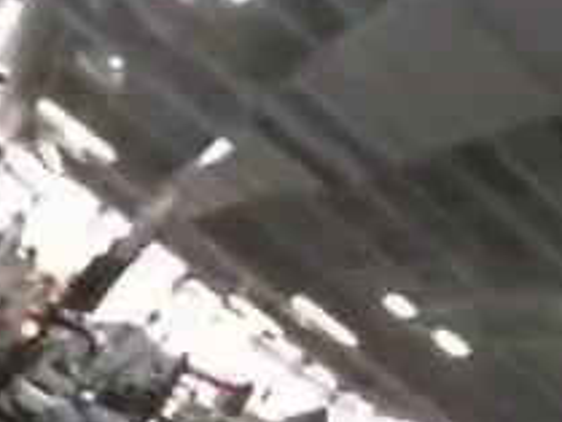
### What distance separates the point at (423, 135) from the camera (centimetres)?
656.8 cm.

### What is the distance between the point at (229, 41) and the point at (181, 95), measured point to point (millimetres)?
1206 mm.

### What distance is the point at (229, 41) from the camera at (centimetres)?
868.4 cm.

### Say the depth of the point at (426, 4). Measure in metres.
5.049 m.

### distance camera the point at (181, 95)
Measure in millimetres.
9687 mm.

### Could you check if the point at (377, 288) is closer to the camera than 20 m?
Yes.

